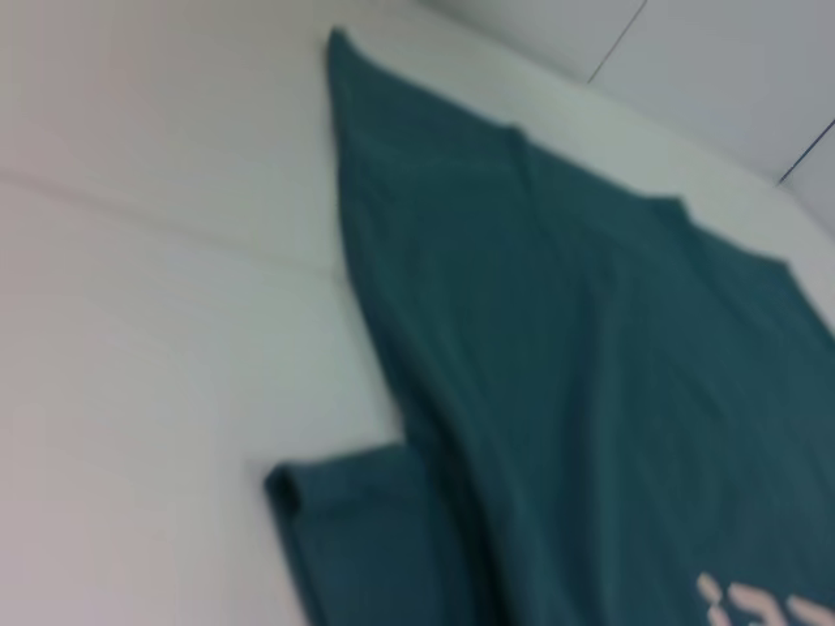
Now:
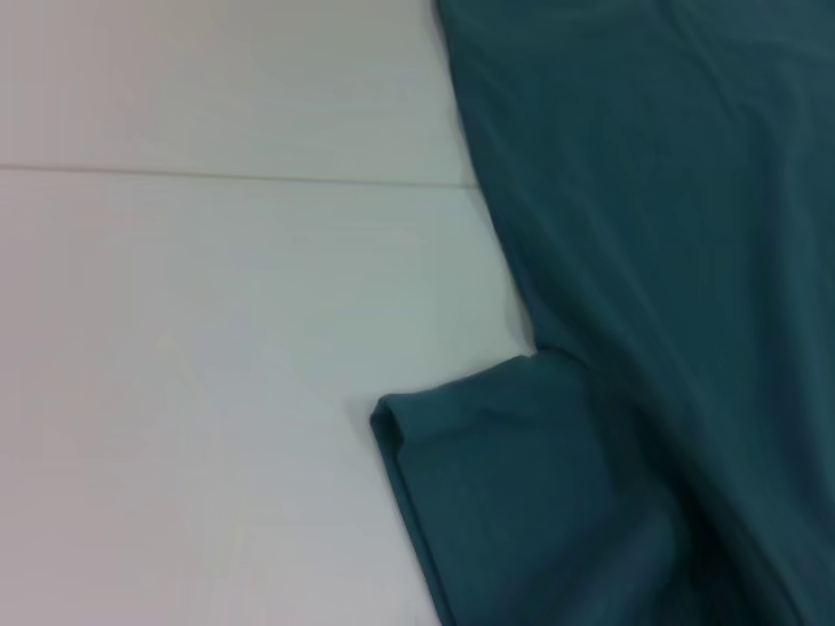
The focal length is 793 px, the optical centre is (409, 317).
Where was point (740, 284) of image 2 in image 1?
[557, 421]
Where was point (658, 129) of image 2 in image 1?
[508, 276]
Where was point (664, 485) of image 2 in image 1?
[470, 583]
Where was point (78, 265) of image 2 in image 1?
out of view
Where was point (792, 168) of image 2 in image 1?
[611, 337]
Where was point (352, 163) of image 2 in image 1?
[234, 231]
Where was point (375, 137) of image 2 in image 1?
[260, 214]
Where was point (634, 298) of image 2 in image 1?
[469, 411]
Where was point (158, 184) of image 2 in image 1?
[35, 198]
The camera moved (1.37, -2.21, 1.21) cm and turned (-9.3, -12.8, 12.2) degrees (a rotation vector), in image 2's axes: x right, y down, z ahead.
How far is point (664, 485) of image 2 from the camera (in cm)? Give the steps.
In image 1: (470, 583)
Lens distortion: small
Corrected for the turn = (470, 583) rotated by (9.3, 12.8, -12.2) degrees = (690, 418)
Disparity in y = 418 - 485 = -67 px
Pixels from centre = 418 - 317 = 101 px
Depth = (focal length * move down - pixels from centre * move ahead) / disparity = (793 * (-2.21) - 101 * 1.21) / (-67) = (-1752.53 - 122.21) / (-67) = -1874.74 / (-67) = 28.0 cm
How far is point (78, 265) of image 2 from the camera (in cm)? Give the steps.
In image 1: out of view, so can't triangulate
Estimated depth ~ 29.0 cm
